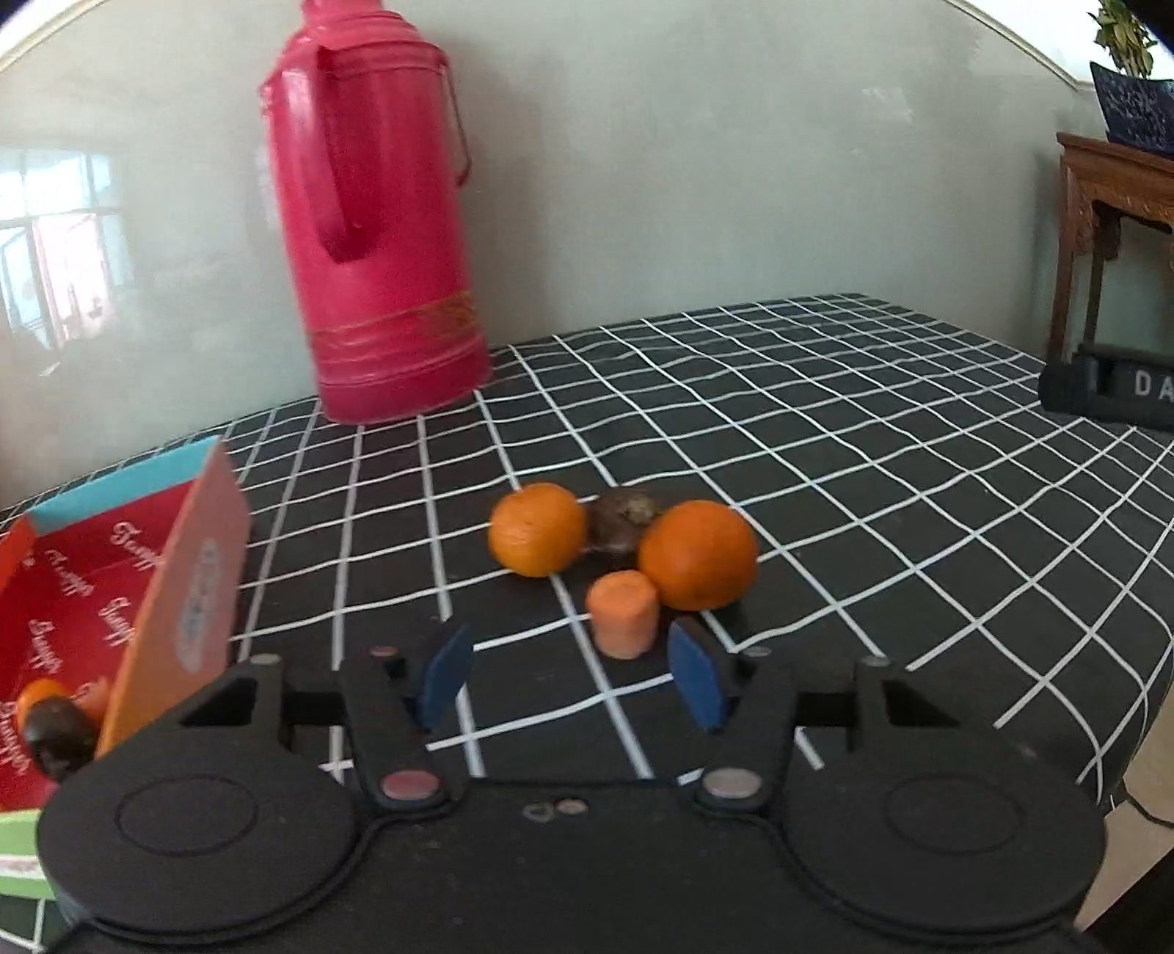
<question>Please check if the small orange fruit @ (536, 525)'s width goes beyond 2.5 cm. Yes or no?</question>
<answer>Yes</answer>
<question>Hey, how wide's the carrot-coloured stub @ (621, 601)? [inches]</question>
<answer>0.9 in</answer>
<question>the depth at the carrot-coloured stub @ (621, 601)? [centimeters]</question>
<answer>17.0 cm</answer>
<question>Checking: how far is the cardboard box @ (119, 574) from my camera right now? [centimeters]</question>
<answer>23.8 cm</answer>
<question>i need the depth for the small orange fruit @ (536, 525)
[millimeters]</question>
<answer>203 mm</answer>
